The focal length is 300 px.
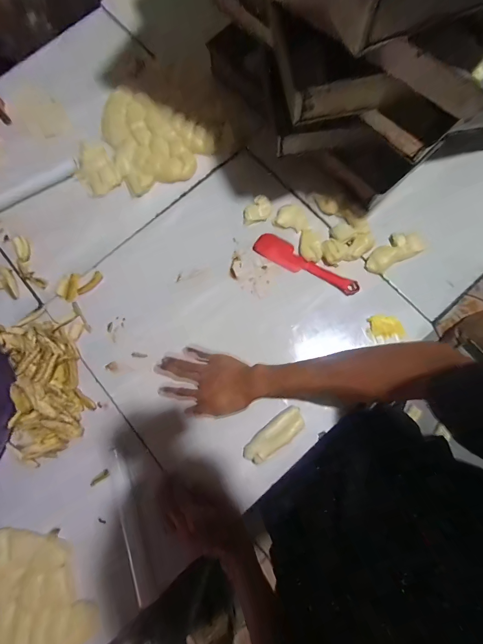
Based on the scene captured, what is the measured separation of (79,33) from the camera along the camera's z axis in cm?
63.7

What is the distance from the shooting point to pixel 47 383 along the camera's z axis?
48.7 cm

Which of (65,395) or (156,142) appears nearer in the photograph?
(65,395)

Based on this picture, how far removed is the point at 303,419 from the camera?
0.48 m

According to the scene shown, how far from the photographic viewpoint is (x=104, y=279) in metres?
0.55

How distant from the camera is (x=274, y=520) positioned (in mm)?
445

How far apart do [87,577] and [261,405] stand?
14.10 inches

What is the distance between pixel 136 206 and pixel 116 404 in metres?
0.37

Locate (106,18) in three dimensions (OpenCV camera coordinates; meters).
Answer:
(-0.292, -0.654, 0.646)

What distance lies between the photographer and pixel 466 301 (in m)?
1.36

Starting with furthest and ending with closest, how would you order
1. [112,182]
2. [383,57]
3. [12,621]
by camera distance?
[112,182], [12,621], [383,57]

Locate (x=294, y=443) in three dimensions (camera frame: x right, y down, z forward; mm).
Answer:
(85, 195, 480)

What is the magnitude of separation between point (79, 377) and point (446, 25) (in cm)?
65.5

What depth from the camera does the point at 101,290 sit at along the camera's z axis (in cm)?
54.5

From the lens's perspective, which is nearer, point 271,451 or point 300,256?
point 271,451

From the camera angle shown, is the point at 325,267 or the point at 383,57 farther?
the point at 325,267

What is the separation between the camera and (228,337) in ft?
1.66

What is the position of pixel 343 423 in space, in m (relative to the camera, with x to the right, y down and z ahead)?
(0.162, 0.162, 0.474)

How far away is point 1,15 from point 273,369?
1181 mm

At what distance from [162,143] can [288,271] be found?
0.35 m

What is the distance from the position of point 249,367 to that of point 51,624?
46.1 cm

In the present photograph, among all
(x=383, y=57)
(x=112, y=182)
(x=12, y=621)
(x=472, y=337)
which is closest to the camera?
(x=383, y=57)

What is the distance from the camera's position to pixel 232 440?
18.73 inches
